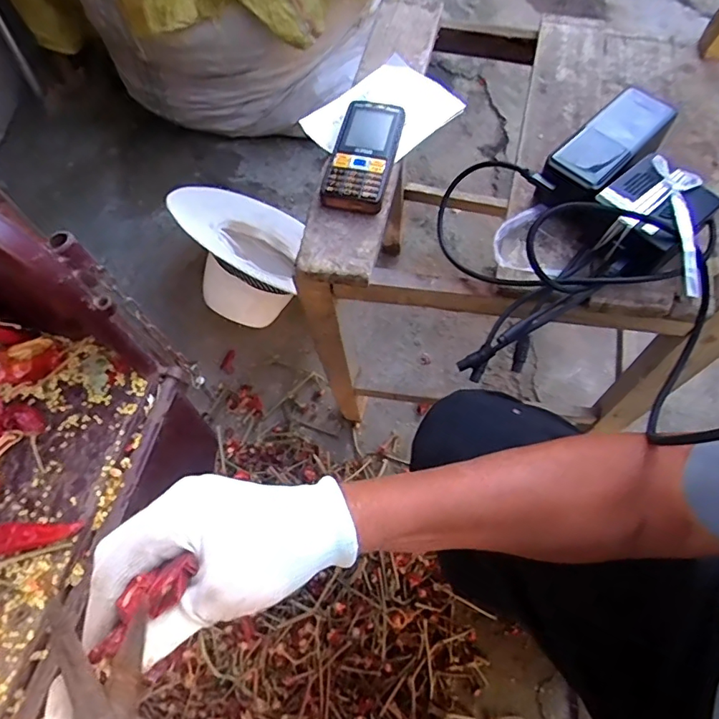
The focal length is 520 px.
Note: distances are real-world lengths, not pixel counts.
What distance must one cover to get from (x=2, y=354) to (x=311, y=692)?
53.8 centimetres

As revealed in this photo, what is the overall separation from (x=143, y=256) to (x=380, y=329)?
49.8 centimetres

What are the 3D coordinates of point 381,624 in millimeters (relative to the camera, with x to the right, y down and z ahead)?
(28, 346, 674)

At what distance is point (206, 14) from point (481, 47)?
46.0cm

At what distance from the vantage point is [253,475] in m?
0.777

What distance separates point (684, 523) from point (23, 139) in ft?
4.584

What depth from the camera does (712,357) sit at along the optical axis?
19.03 inches

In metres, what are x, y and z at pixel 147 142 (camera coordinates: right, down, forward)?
(-0.462, -0.472, 1.126)

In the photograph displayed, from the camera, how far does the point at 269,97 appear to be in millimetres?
1027

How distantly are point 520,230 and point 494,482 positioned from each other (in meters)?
0.251

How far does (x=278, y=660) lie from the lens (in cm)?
65.6

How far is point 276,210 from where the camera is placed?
996 millimetres

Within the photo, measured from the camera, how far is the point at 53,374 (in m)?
0.472

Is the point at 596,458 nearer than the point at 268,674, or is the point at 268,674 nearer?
the point at 596,458

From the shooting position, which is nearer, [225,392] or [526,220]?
[526,220]

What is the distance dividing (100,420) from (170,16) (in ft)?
1.981

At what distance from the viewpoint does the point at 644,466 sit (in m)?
0.320

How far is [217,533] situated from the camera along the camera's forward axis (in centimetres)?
26.5

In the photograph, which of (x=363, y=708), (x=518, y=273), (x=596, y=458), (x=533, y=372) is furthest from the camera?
(x=533, y=372)

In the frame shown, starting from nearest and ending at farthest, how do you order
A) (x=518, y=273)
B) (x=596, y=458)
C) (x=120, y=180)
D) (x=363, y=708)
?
(x=596, y=458), (x=518, y=273), (x=363, y=708), (x=120, y=180)

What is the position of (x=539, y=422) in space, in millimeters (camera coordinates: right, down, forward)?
(136, 48, 390)

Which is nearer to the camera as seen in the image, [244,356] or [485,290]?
[485,290]

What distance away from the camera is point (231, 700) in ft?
2.111
